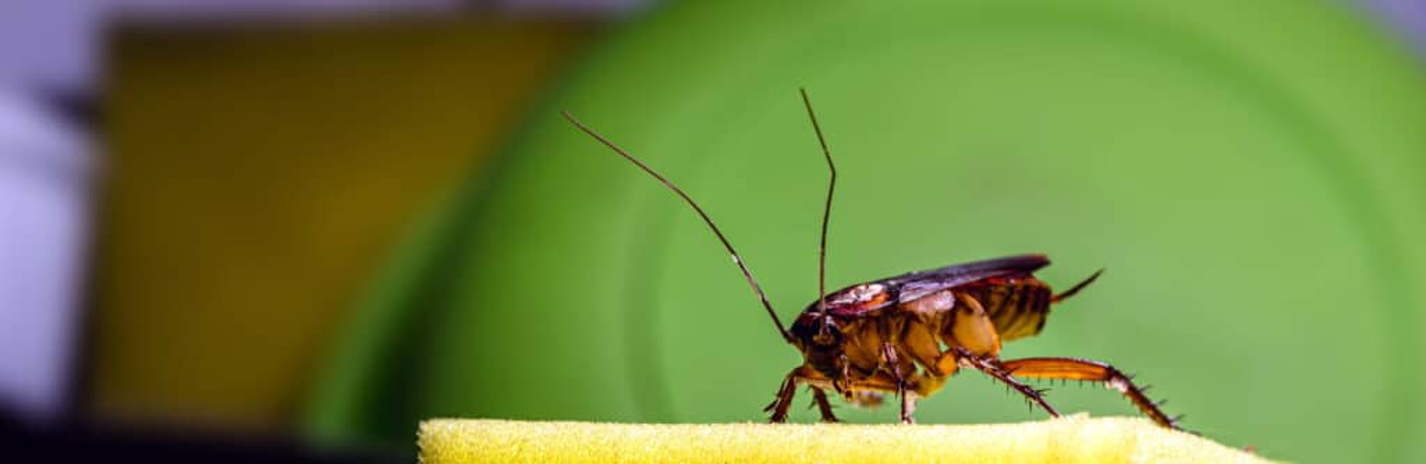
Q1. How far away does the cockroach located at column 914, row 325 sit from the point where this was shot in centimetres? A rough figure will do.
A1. Around 20 cm

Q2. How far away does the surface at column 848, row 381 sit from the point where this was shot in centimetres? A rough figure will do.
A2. Around 20 cm

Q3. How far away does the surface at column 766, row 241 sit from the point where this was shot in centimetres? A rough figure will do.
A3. Around 22 cm

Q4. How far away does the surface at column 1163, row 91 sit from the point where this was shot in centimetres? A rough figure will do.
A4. Around 26 cm

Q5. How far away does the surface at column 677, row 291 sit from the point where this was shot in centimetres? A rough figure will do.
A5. Around 22 cm

